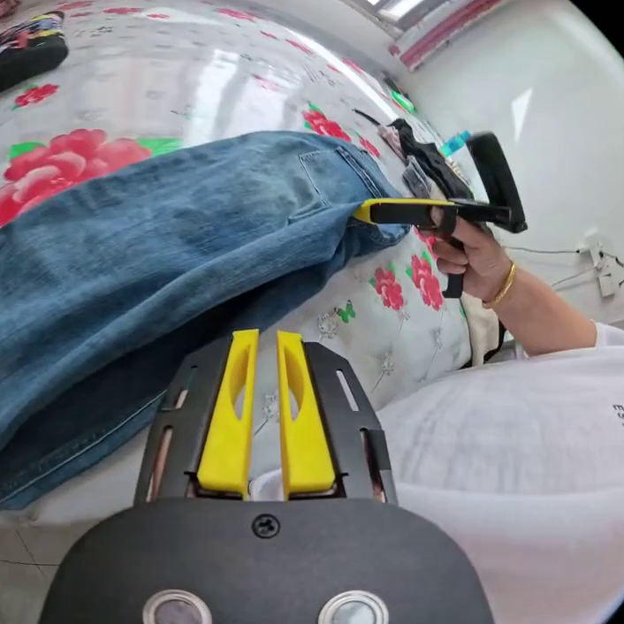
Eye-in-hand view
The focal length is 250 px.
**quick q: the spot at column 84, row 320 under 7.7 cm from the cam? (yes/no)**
no

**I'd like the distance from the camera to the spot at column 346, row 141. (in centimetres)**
48.6 cm

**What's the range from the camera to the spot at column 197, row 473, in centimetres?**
5.5 cm

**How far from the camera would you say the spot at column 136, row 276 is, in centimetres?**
18.9 cm

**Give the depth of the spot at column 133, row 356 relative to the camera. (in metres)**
0.185 m

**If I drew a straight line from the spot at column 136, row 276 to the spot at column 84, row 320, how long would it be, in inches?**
2.5 in

